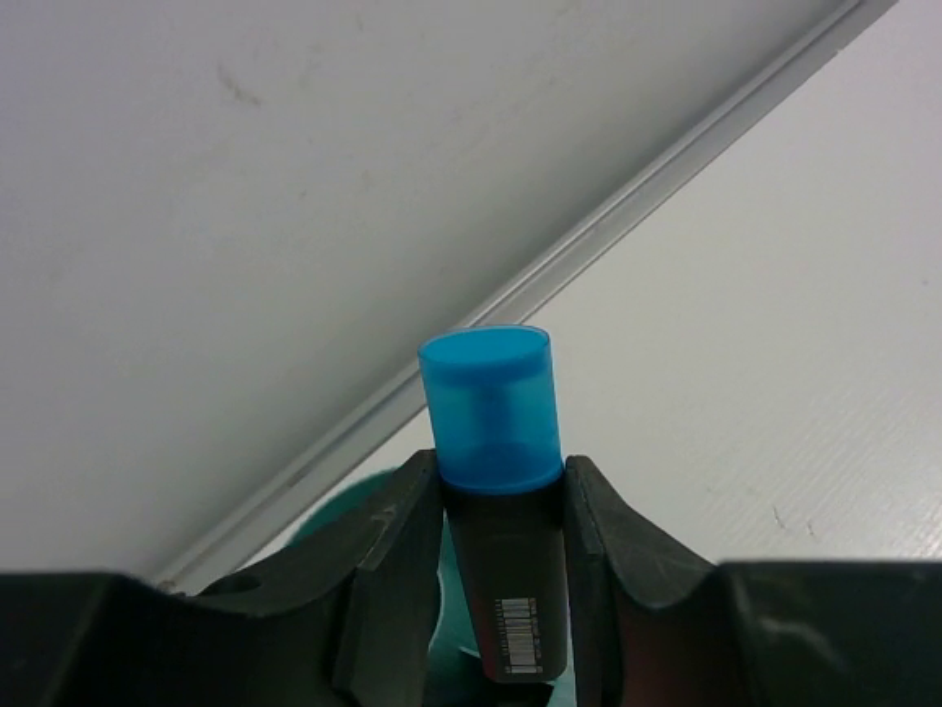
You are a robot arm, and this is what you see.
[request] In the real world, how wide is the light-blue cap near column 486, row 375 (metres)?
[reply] 0.025 meters.
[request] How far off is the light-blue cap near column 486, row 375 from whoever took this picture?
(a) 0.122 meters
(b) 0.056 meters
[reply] (a) 0.122 meters
